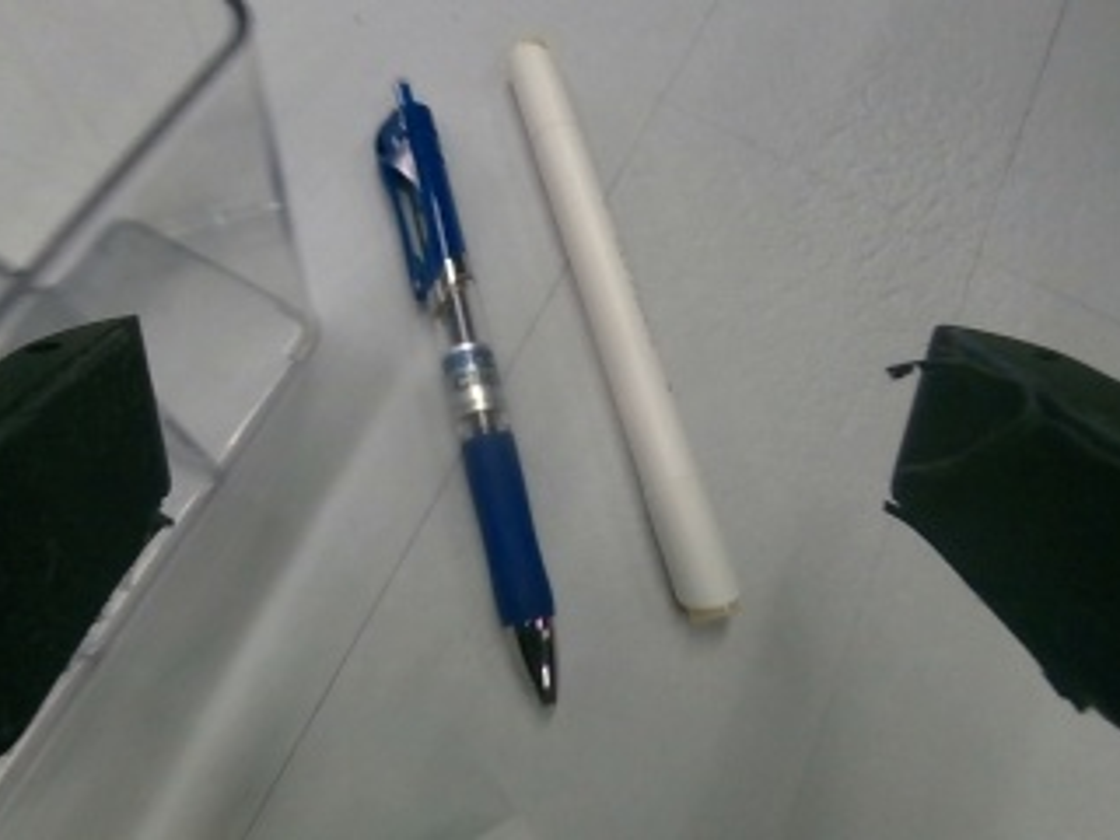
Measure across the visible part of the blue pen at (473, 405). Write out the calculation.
Physical size ≈ 14.0 cm
Endpoints: (396, 105), (549, 701)
Size in the image = √((549 − 396)² + (701 − 105)²) = 615 px
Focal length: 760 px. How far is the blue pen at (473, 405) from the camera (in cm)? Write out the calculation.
Distance from the camera = focal length × physical size ÷ size in the image = 760 × 14.0 ÷ 615 = 17.3 cm
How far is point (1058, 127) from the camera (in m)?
0.210
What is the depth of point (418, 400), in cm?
16.9
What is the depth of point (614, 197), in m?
0.191
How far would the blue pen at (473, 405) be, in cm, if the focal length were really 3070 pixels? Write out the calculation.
Distance from the camera = focal length × physical size ÷ size in the image = 3070 × 14.0 ÷ 615 = 69.9 cm
